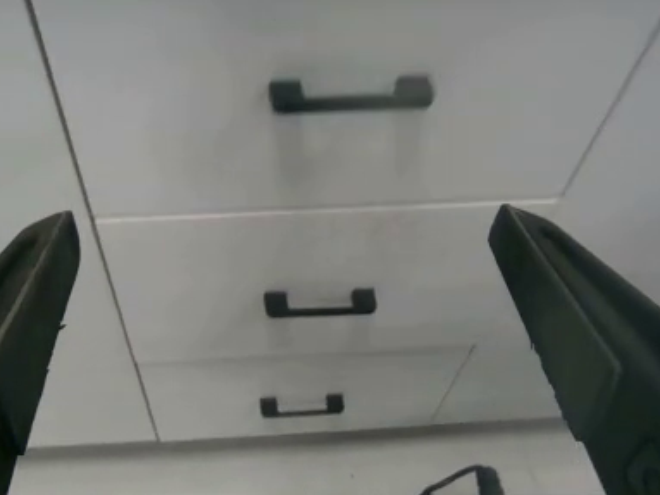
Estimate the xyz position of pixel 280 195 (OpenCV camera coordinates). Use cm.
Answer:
(-3.7, -3.7, 39.5)

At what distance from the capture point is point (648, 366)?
0.094 metres

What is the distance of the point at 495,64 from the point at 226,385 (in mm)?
404

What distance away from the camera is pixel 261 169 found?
1.229 ft

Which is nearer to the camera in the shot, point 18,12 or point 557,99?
point 18,12

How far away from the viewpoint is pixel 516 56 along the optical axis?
350 millimetres

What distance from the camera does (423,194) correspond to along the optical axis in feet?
1.386

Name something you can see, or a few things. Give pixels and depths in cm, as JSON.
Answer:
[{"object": "drawers", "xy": [212, 142], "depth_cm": 35.0}]

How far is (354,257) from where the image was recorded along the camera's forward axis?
0.462 meters

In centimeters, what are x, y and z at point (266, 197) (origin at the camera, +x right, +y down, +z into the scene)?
(-4.6, -3.5, 39.4)

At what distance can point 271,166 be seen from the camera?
0.374 m

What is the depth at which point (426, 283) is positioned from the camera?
1.661ft

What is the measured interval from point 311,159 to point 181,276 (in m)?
0.148

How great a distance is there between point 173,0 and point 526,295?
0.239 metres

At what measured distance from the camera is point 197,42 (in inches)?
11.76

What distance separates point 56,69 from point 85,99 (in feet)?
0.076
